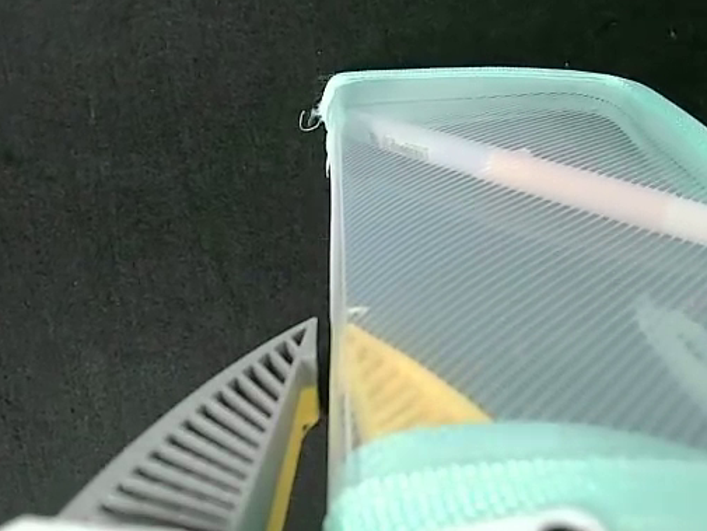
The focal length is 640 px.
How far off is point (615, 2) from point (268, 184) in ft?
0.480

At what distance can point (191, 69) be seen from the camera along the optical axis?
241 mm

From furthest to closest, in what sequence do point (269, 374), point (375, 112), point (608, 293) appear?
point (375, 112) → point (608, 293) → point (269, 374)

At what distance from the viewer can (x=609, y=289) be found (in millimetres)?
167

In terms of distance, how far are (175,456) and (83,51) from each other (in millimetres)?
199

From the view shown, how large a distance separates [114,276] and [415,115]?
0.136 meters

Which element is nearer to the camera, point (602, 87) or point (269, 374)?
point (269, 374)

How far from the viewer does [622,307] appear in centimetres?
16.3

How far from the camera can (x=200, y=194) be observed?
0.821 ft

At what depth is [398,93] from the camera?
0.705ft

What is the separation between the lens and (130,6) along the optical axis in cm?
23.7

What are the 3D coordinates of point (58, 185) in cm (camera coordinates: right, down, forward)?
(-11.6, -3.2, 25.2)

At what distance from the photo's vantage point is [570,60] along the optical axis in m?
0.236

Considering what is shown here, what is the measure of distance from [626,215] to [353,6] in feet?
0.408

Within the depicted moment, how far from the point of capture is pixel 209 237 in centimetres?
25.3

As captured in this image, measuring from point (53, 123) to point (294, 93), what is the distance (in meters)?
0.095

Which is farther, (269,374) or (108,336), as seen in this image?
(108,336)

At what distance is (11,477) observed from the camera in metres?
0.276

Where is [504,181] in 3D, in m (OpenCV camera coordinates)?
(0.047, -0.026, 0.195)

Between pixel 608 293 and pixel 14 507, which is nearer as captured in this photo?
pixel 608 293

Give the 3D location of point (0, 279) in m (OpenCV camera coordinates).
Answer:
(-0.143, 0.006, 0.261)

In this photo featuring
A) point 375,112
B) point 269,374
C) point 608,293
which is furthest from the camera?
point 375,112

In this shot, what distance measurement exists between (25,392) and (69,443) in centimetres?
2.8
